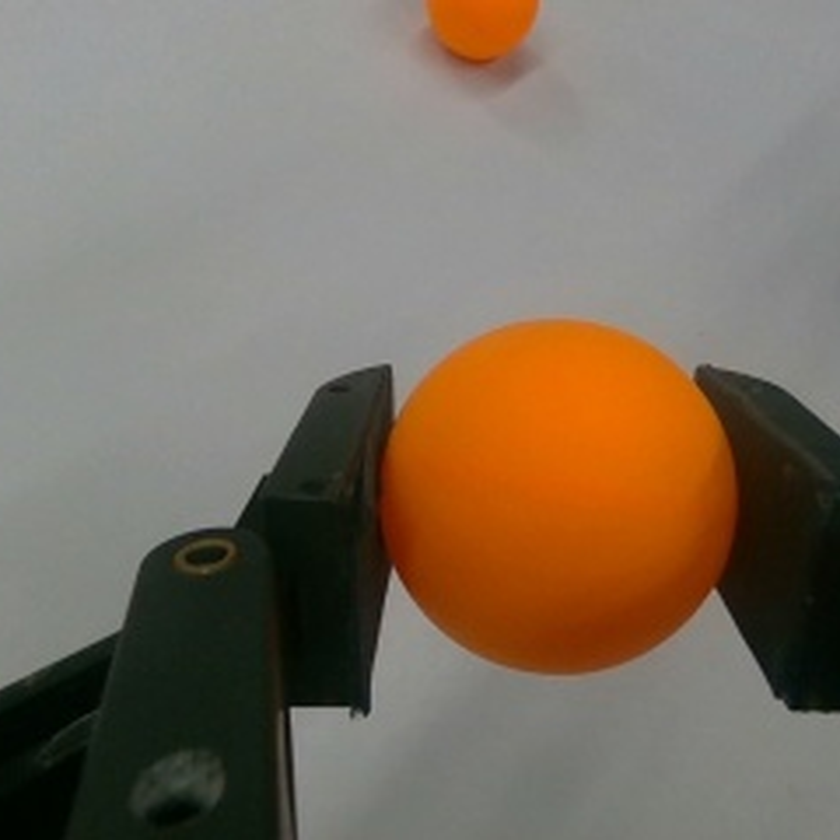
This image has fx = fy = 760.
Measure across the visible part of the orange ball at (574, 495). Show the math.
Real size ≈ 4.0 cm
Endpoints: (383, 495), (733, 495)
Size in pixels = 733 - 383 = 350 px
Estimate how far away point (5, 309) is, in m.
0.201
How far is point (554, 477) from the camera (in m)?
0.078
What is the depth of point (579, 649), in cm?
8.3
